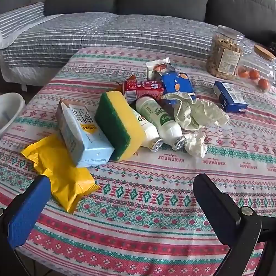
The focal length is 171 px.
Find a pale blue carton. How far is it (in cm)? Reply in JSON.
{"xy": [83, 137], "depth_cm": 21.4}
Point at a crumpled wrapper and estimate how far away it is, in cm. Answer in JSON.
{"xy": [62, 176], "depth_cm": 21.1}
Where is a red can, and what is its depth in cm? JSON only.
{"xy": [142, 89], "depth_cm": 29.2}
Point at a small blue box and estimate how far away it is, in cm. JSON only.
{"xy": [229, 96], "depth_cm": 32.2}
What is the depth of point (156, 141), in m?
0.237
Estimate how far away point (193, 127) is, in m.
0.268
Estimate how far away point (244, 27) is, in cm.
70.3
